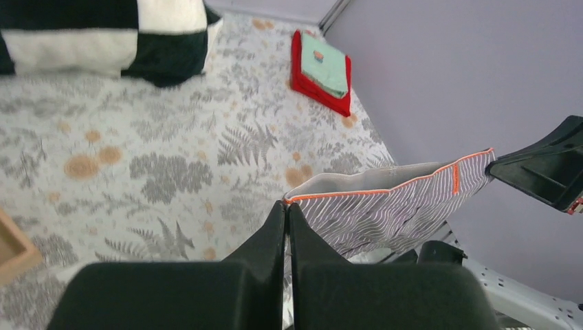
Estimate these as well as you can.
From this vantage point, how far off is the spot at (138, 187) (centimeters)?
44.4
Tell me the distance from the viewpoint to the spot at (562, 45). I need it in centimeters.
60.2
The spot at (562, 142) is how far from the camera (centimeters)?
31.3
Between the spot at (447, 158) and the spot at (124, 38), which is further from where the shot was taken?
spot at (447, 158)
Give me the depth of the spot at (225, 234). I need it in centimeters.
48.7
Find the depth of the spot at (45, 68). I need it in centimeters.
41.2
